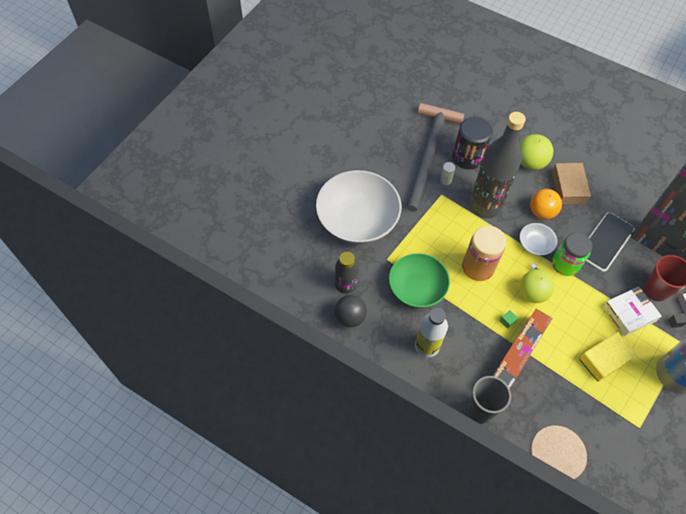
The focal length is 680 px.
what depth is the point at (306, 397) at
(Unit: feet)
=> 3.5 feet.
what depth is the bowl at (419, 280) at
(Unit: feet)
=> 4.8 feet.
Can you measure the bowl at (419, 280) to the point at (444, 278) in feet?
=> 0.2 feet.
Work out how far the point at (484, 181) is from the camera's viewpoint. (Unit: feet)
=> 4.8 feet.
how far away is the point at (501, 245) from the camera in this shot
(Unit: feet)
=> 4.5 feet.
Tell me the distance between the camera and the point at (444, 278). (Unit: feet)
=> 4.8 feet.
